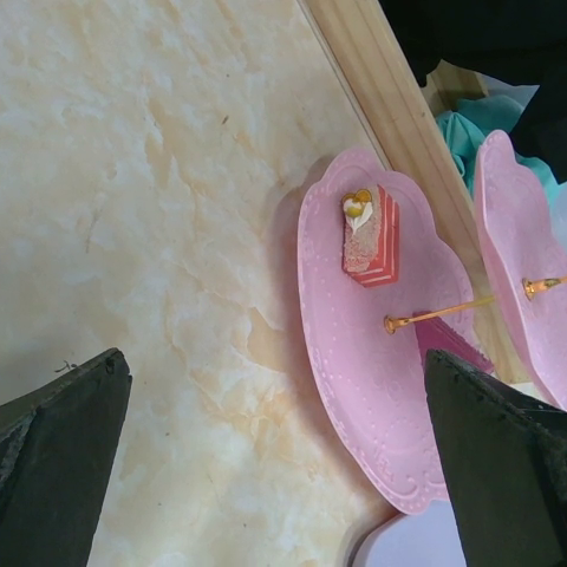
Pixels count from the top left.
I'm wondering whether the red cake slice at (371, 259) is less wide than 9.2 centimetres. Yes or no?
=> yes
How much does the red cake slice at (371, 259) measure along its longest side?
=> 6.8 centimetres
